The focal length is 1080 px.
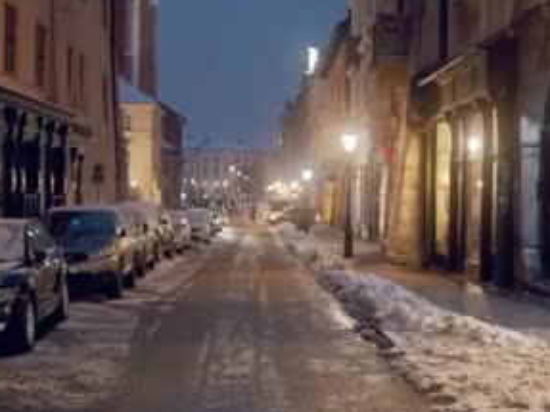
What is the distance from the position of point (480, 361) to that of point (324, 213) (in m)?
59.1

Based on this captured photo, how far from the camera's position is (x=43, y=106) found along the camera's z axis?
29.2 m

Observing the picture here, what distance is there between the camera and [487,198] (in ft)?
67.4

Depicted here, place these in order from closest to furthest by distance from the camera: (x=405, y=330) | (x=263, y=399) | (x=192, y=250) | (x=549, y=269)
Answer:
(x=263, y=399), (x=405, y=330), (x=549, y=269), (x=192, y=250)

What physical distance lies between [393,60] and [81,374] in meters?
20.0

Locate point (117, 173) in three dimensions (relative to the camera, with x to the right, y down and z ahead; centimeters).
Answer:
(-653, -135, 4461)

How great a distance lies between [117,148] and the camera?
44.4 meters

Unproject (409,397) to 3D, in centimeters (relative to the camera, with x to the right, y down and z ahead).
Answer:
(119, 170, 958)

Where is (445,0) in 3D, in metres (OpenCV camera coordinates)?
(3.98, -4.78, 25.24)

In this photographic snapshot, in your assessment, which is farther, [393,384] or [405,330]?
[405,330]

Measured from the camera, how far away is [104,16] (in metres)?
41.6

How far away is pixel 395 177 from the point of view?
2855cm

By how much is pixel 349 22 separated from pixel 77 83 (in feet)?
69.4

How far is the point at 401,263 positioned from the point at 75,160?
43.7ft

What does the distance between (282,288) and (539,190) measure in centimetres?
579

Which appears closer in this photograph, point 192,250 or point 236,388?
point 236,388

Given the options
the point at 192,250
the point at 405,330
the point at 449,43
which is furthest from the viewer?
the point at 192,250

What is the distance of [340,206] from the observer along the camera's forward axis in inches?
2363

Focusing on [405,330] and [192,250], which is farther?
[192,250]

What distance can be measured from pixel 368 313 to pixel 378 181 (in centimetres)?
2418

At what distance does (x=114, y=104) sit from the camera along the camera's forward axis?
4369 cm

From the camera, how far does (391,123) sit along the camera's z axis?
31676mm

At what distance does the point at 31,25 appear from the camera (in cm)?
2947
